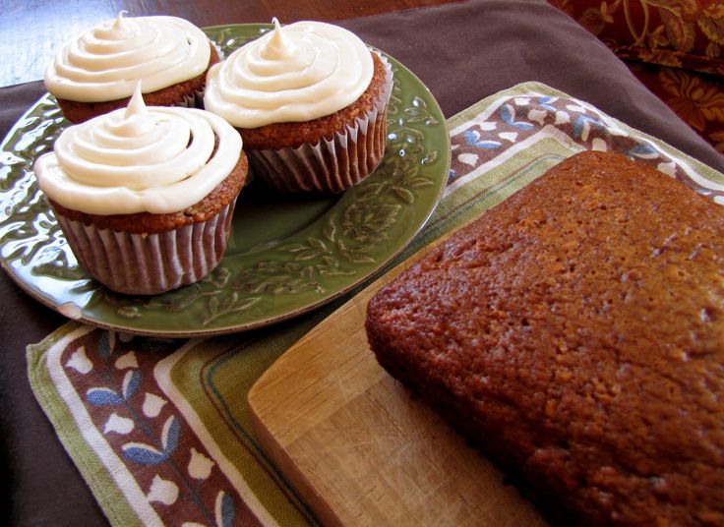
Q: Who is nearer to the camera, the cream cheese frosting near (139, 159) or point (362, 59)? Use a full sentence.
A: Comparing the cream cheese frosting near (139, 159) with point (362, 59), the nearer to the camera is the cream cheese frosting near (139, 159).
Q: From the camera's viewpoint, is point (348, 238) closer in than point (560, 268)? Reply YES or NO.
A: NO
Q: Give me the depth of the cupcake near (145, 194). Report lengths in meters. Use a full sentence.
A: Relative to the camera, the cupcake near (145, 194) sits at a depth of 0.326 m.
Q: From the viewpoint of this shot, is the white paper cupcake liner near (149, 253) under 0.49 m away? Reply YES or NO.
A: YES
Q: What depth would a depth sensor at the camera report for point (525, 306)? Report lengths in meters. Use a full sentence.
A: The camera is separated from point (525, 306) by 0.297 m.
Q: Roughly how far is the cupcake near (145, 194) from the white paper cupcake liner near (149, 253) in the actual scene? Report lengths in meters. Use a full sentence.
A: The estimated distance from the white paper cupcake liner near (149, 253) to the cupcake near (145, 194) is 0.024 m.
